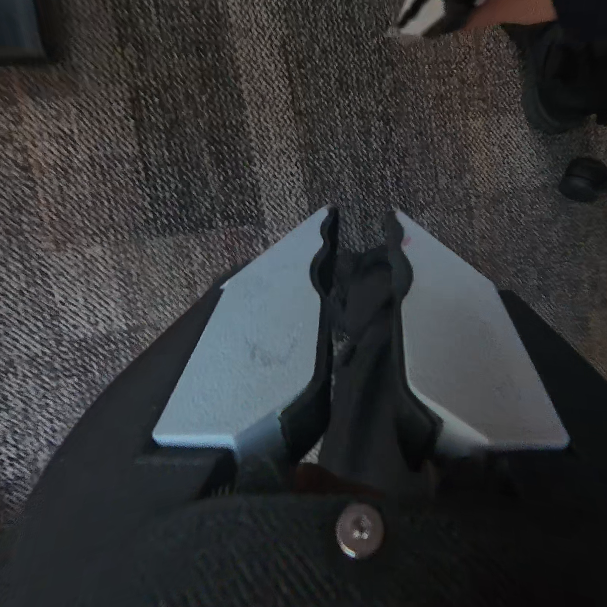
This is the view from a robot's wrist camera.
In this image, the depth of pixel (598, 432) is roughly 62 millimetres.
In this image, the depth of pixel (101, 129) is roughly 493 millimetres.
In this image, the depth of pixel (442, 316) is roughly 85 millimetres.
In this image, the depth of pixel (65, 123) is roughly 488 millimetres.
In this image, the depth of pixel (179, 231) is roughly 526 millimetres.
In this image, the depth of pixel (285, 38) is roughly 491 millimetres.
